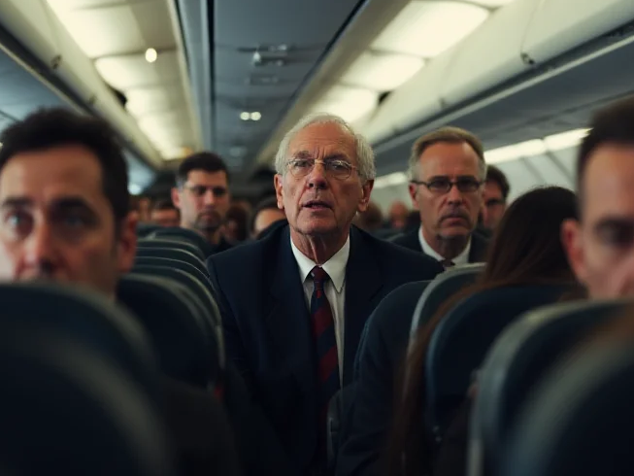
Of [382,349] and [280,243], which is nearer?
[382,349]

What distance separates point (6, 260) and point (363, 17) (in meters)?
7.53

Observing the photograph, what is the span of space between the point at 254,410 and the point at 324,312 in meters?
0.59

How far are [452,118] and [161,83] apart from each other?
5.26 meters

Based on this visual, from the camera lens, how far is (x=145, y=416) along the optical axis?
3.92 ft

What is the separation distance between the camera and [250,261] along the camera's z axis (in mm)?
3957

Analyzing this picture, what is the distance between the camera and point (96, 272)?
216cm

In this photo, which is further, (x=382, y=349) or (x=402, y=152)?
(x=402, y=152)

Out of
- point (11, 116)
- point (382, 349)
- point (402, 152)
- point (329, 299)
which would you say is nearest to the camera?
point (382, 349)

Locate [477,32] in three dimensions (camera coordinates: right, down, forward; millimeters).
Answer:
(1635, -2096, 9886)

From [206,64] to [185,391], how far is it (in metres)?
9.19

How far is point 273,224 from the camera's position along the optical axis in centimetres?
478

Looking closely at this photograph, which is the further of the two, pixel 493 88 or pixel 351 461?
pixel 493 88

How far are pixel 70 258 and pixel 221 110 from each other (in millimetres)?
13259

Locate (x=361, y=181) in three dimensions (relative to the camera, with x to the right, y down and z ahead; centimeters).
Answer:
(20, -26, 436)

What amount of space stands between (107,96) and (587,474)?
12.4 m

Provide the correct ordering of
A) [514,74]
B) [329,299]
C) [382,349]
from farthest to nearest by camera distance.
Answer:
[514,74]
[329,299]
[382,349]

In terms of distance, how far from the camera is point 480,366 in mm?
2288

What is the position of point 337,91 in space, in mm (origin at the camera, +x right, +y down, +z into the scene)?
(307, -2192, 14560)

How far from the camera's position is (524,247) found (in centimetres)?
243

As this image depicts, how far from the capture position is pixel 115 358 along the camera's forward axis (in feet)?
4.52

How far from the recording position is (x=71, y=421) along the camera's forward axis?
1.14 metres

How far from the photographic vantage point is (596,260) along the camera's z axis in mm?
1983
